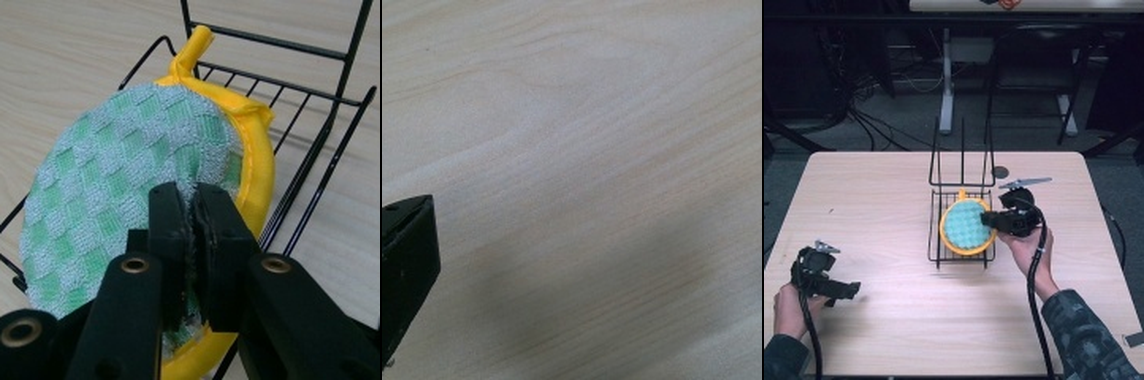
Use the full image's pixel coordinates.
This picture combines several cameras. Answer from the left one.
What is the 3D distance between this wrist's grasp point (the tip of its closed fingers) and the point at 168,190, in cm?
0.9

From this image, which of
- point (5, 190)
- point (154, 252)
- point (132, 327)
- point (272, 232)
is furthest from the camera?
point (5, 190)

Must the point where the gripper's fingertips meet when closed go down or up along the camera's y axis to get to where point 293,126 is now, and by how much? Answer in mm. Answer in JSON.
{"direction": "up", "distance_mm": 53}

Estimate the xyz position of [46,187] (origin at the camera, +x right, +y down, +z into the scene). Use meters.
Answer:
(-0.067, -0.001, 0.154)

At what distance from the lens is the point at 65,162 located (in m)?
0.155

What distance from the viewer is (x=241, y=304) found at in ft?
0.259

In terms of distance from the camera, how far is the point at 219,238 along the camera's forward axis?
3.05 inches

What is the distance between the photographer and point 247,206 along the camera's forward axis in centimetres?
13.1

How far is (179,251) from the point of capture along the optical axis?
78 millimetres

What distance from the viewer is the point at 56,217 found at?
142 mm

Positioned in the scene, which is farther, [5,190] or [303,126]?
[5,190]

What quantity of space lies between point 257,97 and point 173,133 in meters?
0.171

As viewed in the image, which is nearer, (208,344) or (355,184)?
(208,344)

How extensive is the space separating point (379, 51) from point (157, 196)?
26.0cm

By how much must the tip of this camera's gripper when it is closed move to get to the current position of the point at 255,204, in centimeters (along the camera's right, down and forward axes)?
(2.7, -0.1, 2.0)

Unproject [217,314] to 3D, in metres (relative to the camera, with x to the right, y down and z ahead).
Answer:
(0.006, 0.028, 0.079)

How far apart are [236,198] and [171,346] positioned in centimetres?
6.0

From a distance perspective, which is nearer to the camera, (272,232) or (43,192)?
(43,192)

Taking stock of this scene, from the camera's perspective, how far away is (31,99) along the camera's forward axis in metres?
0.333

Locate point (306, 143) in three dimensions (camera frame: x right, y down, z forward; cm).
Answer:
(8.1, -3.3, 25.1)

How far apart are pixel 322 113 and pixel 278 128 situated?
33mm

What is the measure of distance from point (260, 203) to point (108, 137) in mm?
69

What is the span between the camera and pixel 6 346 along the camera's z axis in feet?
0.168

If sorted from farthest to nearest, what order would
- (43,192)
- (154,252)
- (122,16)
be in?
1. (122,16)
2. (43,192)
3. (154,252)

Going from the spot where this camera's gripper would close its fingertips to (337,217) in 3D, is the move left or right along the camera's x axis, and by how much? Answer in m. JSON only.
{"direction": "right", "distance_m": 0.093}

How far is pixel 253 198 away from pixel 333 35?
22.8 cm

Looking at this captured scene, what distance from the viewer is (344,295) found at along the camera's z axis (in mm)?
198
